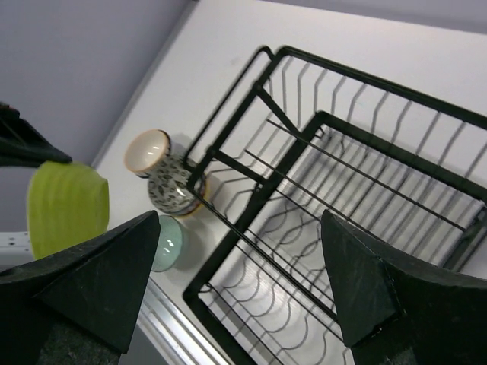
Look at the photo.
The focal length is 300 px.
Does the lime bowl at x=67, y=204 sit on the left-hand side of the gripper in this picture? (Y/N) Y
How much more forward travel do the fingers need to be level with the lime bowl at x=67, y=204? about 7.6 cm
